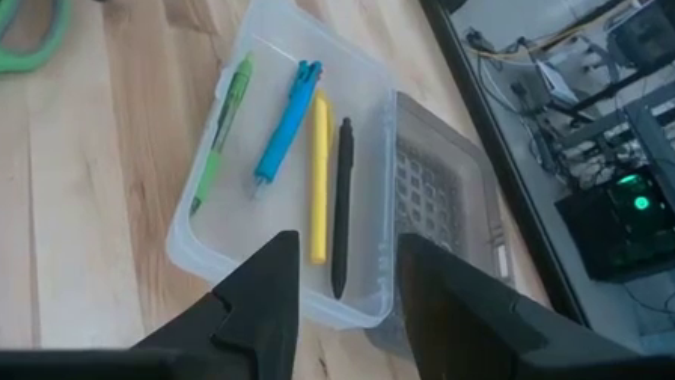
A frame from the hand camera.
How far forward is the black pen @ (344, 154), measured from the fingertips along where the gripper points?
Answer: Estimated 245 millimeters.
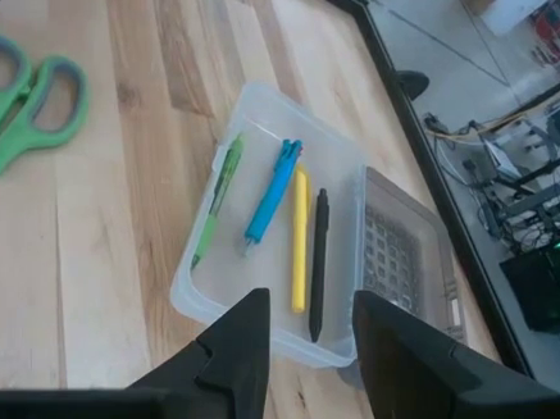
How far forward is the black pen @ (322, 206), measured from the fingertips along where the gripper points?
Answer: Estimated 257 millimeters.
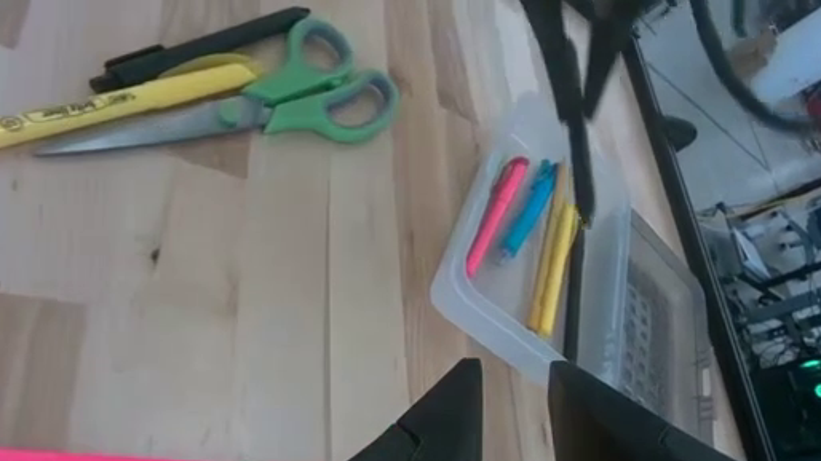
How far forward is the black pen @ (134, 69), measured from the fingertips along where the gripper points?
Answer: Estimated 147 millimeters.
